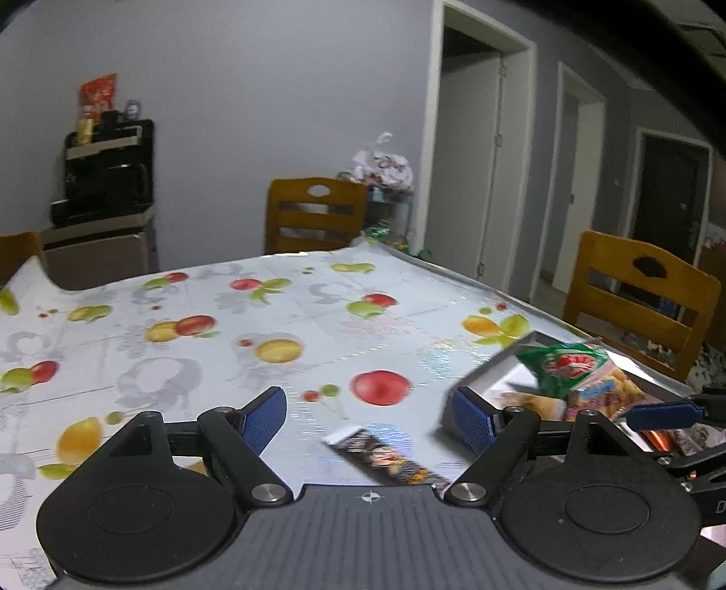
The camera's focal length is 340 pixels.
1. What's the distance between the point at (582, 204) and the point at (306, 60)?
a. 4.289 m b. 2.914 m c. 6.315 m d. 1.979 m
b
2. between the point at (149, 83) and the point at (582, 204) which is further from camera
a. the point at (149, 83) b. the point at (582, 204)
b
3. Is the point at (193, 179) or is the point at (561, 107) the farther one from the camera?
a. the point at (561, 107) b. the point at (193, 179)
a
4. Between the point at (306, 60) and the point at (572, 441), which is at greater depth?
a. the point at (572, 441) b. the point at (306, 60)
b
